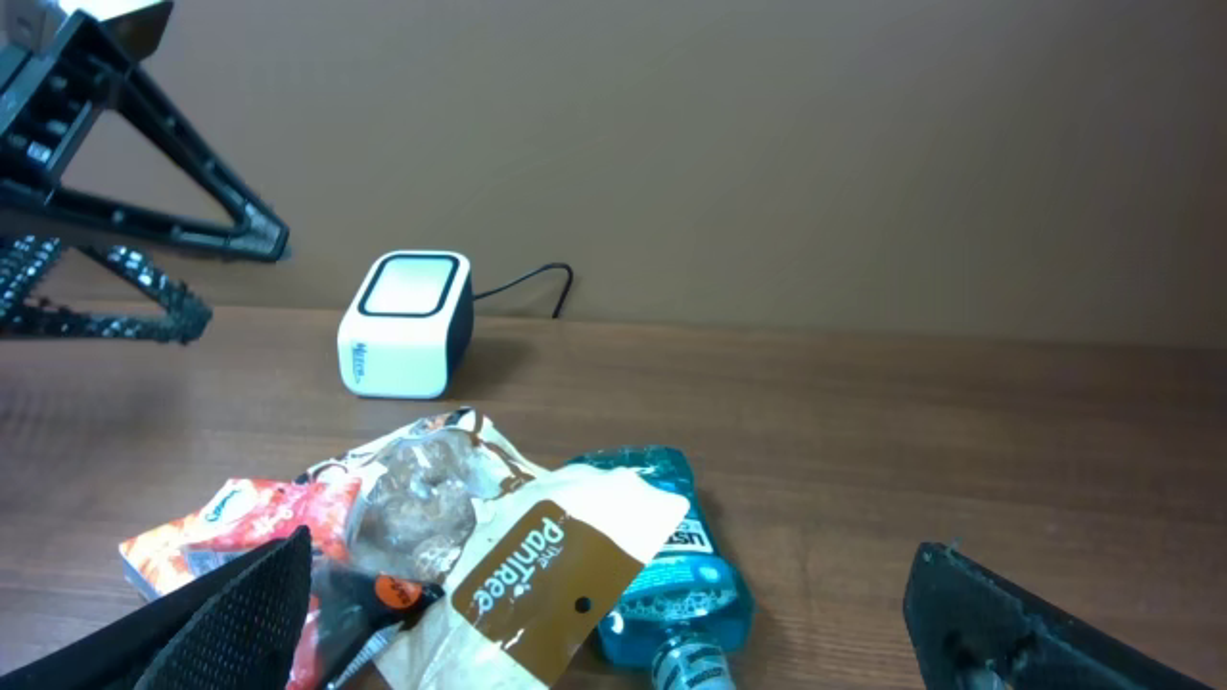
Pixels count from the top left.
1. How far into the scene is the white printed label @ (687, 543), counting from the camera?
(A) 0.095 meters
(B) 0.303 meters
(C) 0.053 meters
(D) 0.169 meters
B
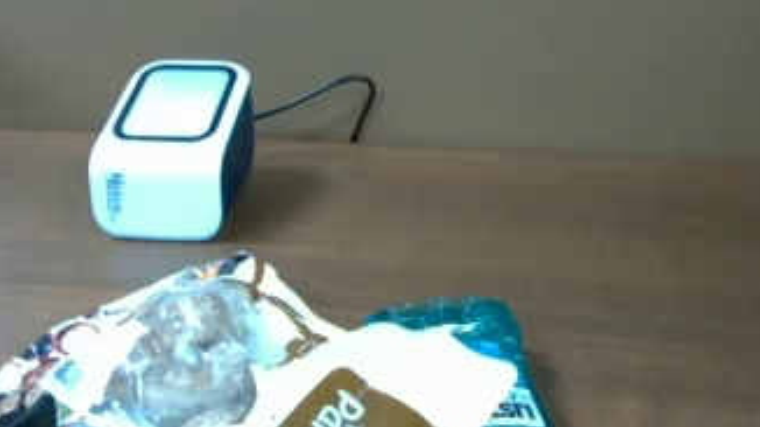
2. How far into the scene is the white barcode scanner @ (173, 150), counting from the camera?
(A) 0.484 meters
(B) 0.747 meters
A
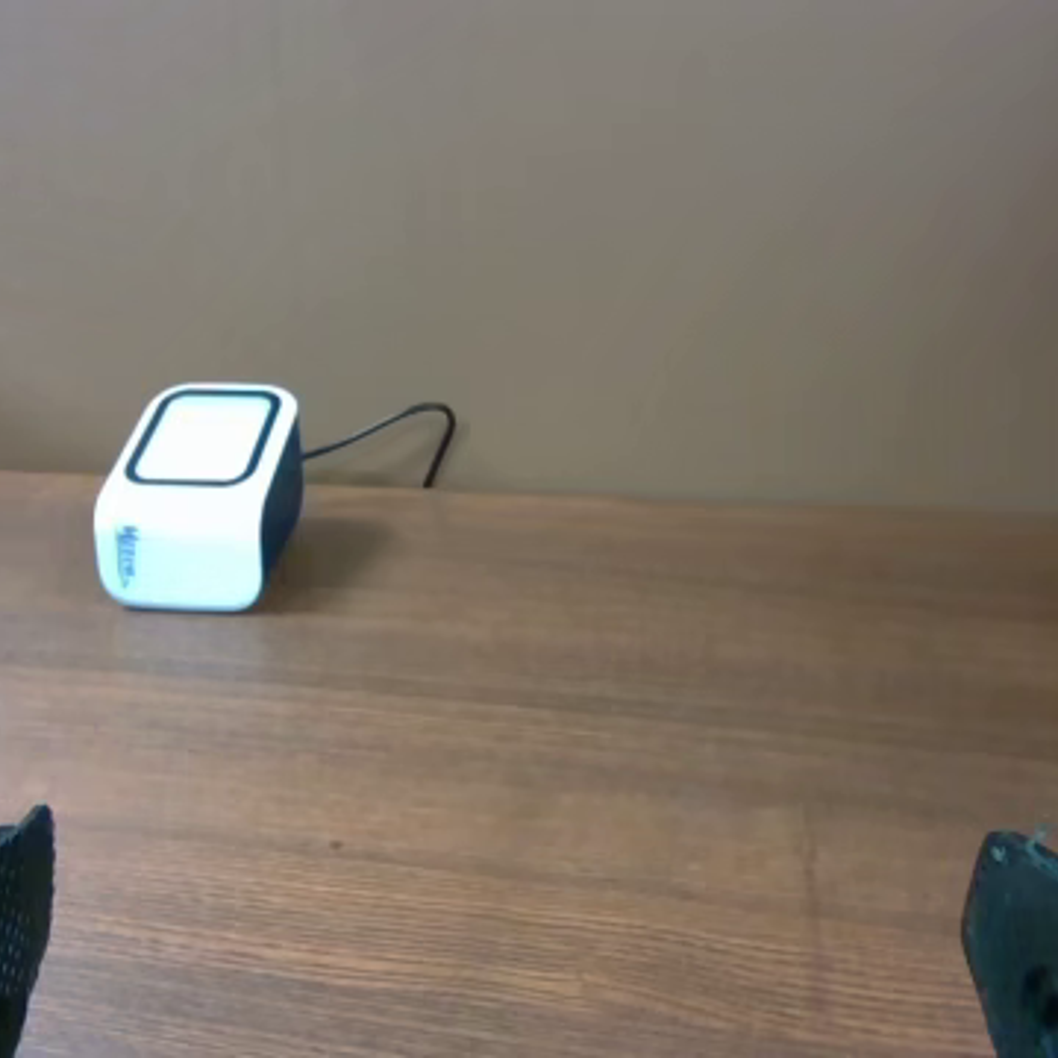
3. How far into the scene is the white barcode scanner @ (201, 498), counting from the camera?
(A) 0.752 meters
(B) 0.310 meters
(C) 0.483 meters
C
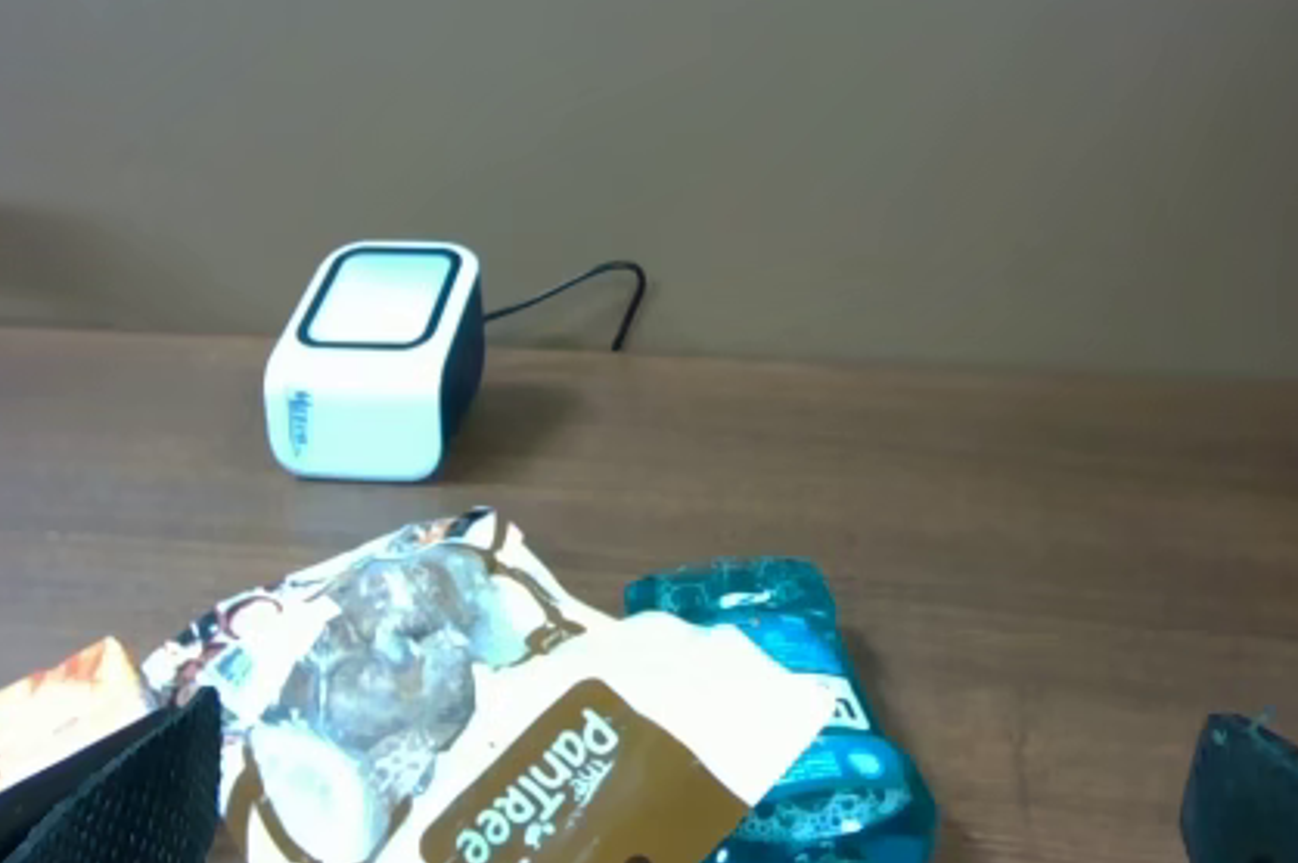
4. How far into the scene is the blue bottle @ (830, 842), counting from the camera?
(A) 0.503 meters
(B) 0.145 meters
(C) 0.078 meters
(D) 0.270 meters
D
